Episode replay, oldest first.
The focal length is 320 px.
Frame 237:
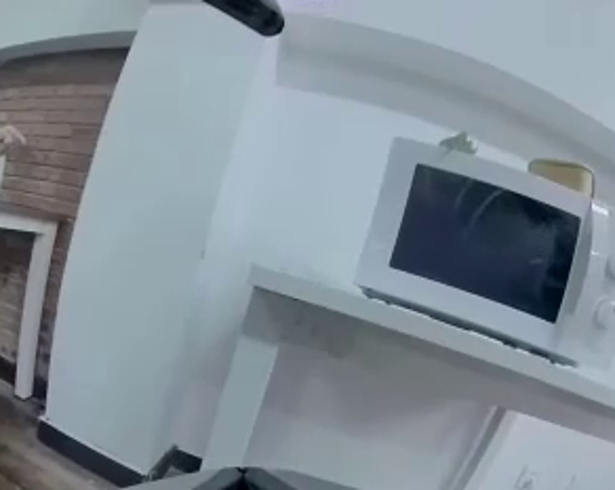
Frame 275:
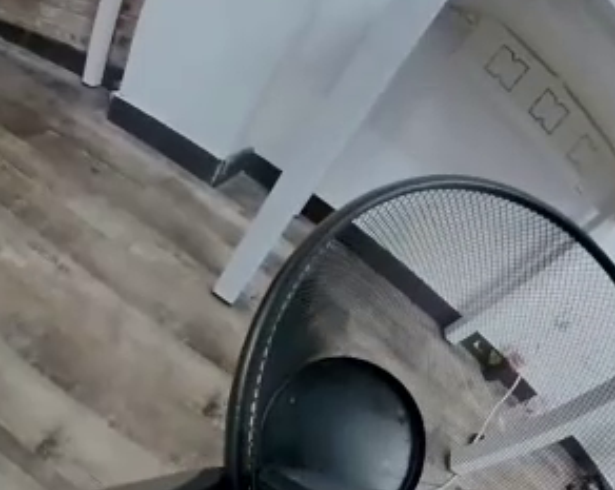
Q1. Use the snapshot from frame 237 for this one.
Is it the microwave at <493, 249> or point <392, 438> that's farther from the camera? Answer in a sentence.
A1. Of the microwave at <493, 249> and point <392, 438>, the more remote from the camera is point <392, 438>.

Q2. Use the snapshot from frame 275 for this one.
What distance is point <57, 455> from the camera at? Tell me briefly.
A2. The estimated depth of point <57, 455> from the camera is 27.1cm.

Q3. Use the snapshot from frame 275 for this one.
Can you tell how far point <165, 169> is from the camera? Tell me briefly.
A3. By my estimate, point <165, 169> is 87.0cm from the camera.

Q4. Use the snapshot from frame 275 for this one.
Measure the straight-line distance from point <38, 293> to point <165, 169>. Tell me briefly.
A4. From point <38, 293> to point <165, 169> it is 54.7cm.

